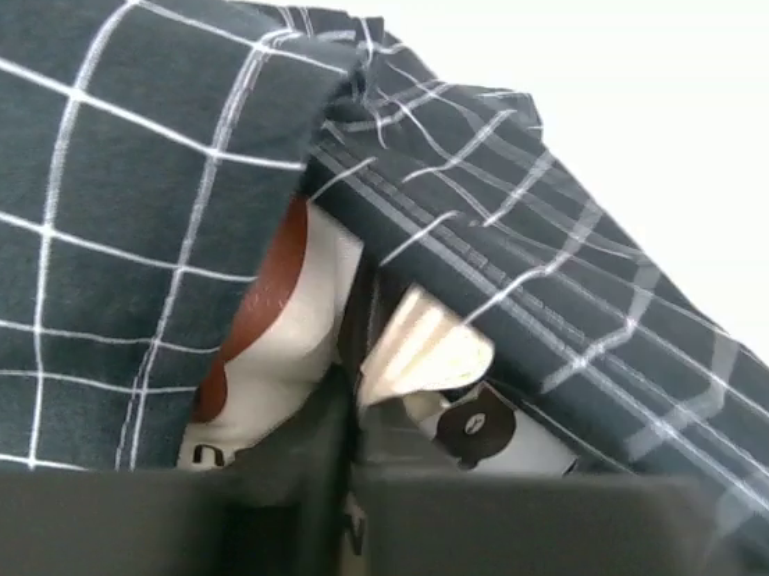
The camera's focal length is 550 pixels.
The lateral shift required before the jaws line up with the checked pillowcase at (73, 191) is 1.5 inches left.
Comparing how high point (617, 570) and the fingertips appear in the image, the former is lower.
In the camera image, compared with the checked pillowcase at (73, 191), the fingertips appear lower.
